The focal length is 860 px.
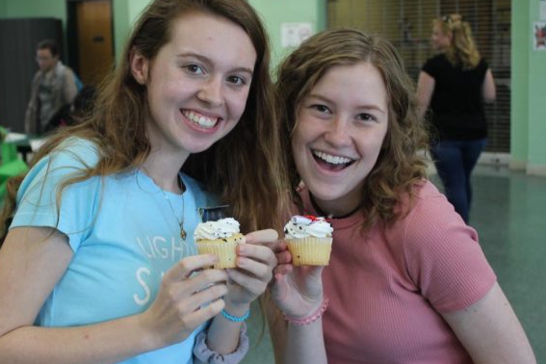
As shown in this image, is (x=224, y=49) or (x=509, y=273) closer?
(x=224, y=49)

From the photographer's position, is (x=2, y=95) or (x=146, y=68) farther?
(x=2, y=95)

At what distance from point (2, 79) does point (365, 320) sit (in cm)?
1300

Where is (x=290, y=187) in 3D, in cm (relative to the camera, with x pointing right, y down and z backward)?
(3, 1, -174)

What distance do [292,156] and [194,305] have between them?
0.52m

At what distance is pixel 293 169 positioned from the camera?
1.73 metres

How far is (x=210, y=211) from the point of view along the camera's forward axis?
159cm

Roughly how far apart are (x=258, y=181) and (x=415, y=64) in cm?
1003

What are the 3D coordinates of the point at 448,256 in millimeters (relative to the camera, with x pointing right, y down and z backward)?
(302, 129, -1497)

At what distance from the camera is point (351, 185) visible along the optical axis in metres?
1.60

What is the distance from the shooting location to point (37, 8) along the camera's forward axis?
14462mm

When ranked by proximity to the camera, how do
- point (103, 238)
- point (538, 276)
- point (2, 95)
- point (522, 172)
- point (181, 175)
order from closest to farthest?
point (103, 238) → point (181, 175) → point (538, 276) → point (522, 172) → point (2, 95)

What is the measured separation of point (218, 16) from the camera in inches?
56.2

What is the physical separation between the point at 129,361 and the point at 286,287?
296 millimetres

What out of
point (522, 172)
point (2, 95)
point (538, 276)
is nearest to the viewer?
point (538, 276)

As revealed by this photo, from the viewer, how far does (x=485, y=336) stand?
4.99 ft

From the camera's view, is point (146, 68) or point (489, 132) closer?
point (146, 68)

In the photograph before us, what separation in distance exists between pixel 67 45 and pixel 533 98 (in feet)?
25.2

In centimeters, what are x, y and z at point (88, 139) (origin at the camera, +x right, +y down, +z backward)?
(-31, -7, -145)

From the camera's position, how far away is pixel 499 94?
10796 mm

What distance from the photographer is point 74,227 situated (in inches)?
51.3

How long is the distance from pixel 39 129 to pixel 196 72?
28.7ft

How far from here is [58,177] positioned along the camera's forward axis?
1.33 meters
